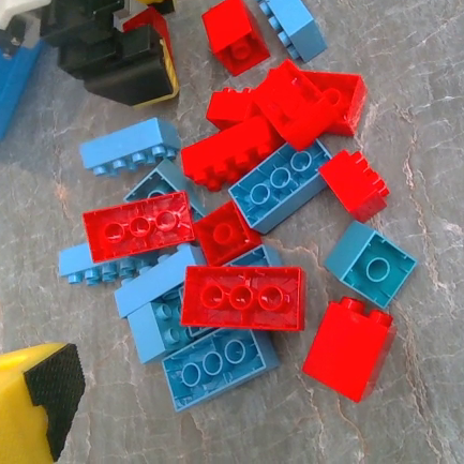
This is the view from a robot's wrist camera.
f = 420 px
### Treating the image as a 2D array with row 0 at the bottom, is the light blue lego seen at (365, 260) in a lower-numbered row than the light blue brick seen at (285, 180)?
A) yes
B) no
A)

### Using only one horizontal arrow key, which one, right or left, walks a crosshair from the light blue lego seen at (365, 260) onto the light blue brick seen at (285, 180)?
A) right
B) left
B)

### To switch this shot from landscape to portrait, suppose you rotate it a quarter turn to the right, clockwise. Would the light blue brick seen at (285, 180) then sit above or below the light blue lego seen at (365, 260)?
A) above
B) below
A)

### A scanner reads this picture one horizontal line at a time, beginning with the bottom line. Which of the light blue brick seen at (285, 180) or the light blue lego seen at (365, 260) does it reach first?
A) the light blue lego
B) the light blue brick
A)

